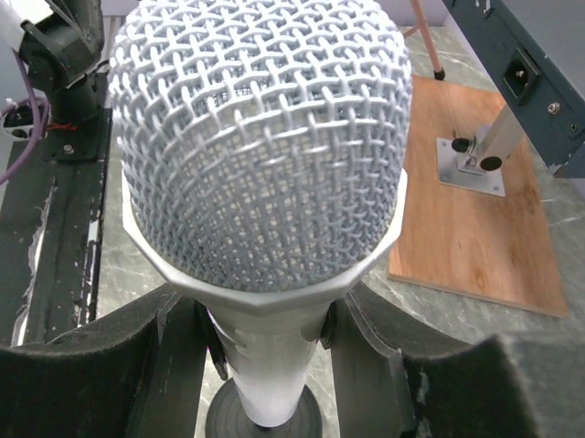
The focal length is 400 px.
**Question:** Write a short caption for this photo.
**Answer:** Gripper holding a white mesh-topped object

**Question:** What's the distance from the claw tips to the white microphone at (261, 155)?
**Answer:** 9 cm

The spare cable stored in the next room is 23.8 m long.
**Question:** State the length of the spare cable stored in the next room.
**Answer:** The spare cable is 23.8 m long.

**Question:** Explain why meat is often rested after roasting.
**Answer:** Resting lets the juices settle back through the meat, so less runs out when it is carved.

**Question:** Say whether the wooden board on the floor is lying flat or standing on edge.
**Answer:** Lying flat

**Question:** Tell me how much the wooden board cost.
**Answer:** The photo doesn't show what the wooden board cost, so I can't tell.

